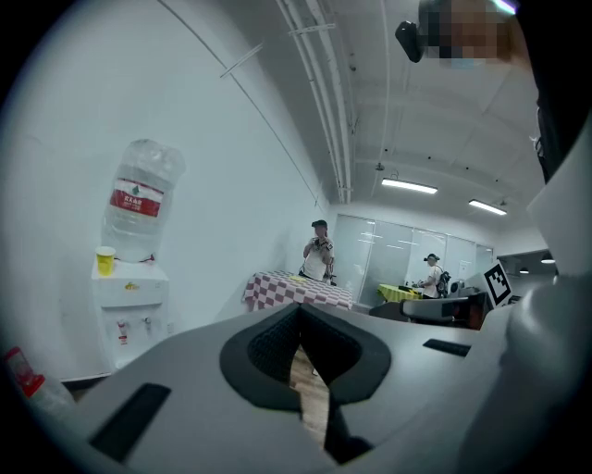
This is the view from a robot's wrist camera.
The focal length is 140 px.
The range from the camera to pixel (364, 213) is 139in.
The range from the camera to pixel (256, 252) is 53in.
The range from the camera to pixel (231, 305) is 45in.
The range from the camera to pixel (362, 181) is 143in.
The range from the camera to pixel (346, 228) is 144in.
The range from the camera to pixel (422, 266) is 110in.
